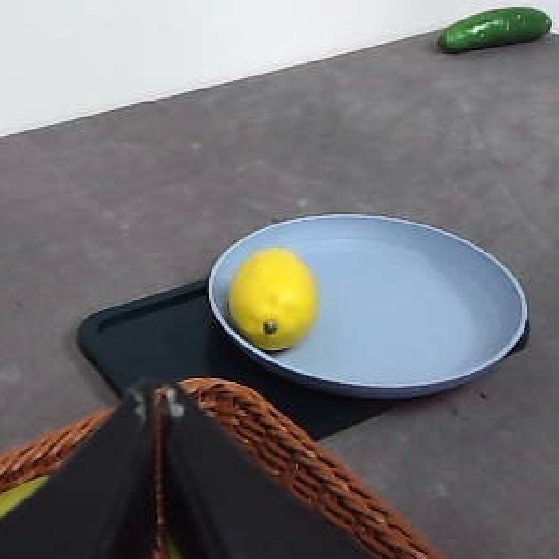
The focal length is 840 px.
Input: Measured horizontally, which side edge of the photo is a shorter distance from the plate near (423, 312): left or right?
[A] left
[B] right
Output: B
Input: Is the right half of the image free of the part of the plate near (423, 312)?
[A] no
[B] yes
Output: A
